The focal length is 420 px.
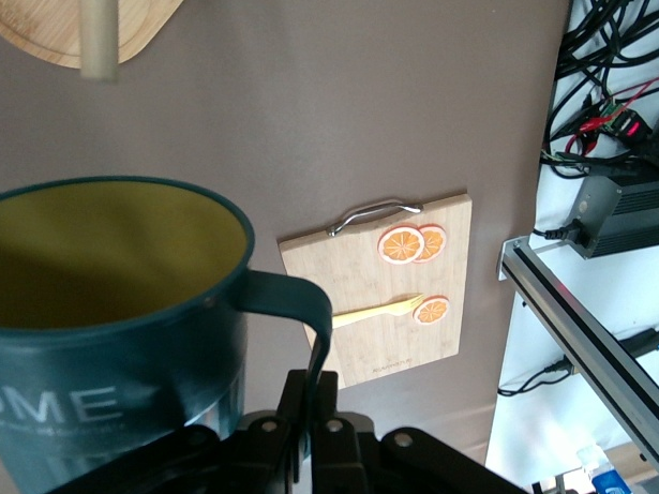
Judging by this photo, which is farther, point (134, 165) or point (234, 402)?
point (134, 165)

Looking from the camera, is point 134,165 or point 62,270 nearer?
point 62,270

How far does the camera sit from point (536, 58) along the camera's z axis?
419 mm

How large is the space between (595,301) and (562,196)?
31.7cm

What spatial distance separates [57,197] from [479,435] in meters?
1.108

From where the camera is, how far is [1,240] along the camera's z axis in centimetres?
13.3

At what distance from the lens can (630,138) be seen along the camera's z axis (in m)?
0.504

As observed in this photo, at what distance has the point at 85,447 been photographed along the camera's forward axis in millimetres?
102

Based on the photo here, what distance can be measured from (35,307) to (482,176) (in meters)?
0.468

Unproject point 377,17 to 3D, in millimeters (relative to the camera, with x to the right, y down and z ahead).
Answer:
(42, -201, 363)

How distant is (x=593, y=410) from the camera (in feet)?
3.624

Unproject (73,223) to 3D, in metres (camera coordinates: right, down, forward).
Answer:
(-0.089, -0.008, 0.145)

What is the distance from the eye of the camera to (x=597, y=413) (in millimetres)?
1126

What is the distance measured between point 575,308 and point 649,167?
205mm

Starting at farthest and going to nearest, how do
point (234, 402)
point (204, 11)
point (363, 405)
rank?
point (363, 405) > point (204, 11) > point (234, 402)

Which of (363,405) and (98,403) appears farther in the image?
(363,405)

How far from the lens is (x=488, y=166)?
49.2cm

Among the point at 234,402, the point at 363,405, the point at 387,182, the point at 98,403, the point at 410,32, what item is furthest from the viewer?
the point at 363,405

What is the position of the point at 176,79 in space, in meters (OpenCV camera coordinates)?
(-0.131, -0.144, 0.359)

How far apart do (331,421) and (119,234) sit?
0.326 feet

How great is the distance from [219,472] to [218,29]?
345 millimetres

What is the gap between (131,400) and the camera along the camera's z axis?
0.099 meters

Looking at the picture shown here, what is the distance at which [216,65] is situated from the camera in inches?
14.16
